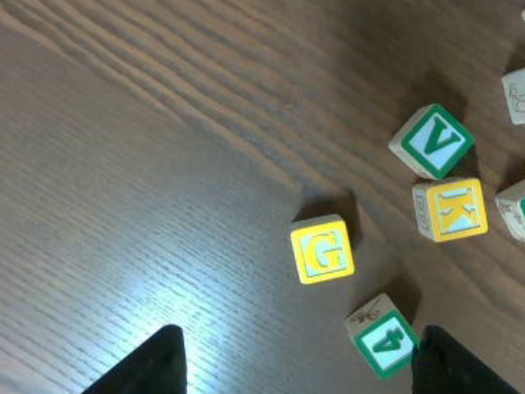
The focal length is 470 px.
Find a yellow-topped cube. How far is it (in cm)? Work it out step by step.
Position in the image: (320, 242)
Edge pixels: (316, 219), (328, 280)
Apparent size = √((328 − 316)² + (280 − 219)²) = 62 px
True size ≈ 3.3 cm
Depth = focal length × true size ÷ apparent size = 470 × 3.3 ÷ 62 = 25.0 cm
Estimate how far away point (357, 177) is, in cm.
28.0
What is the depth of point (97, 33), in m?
0.270
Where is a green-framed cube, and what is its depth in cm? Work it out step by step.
Position in the image: (432, 141)
Edge pixels: (407, 120), (455, 164)
Apparent size = √((455 − 407)² + (164 − 120)²) = 65 px
True size ≈ 3.5 cm
Depth = focal length × true size ÷ apparent size = 470 × 3.5 ÷ 65 = 25.3 cm
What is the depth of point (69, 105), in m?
0.272
